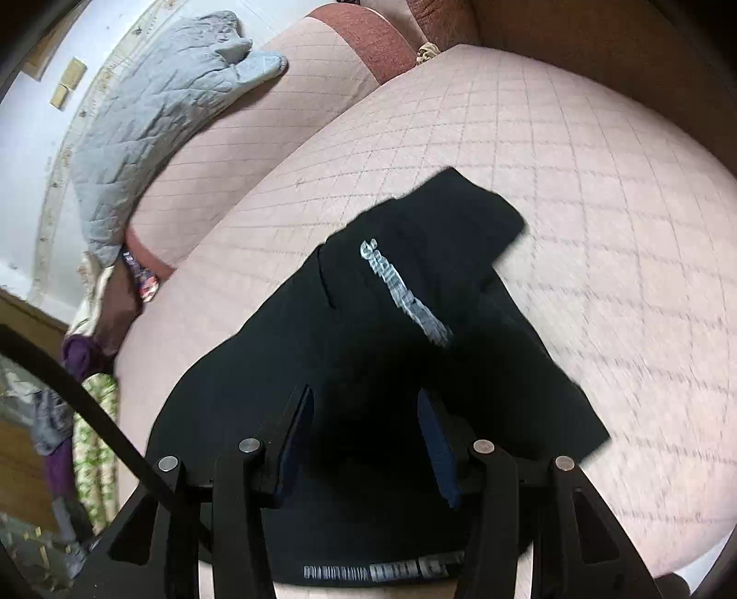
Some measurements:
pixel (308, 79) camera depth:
34.7 cm
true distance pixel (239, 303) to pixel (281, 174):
24.5 cm
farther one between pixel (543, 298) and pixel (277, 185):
pixel (277, 185)
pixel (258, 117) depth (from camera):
38.0 cm
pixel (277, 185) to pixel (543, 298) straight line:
40.9 cm
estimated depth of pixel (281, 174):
41.5 cm
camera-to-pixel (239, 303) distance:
30.7 cm
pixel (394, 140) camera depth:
27.4 cm
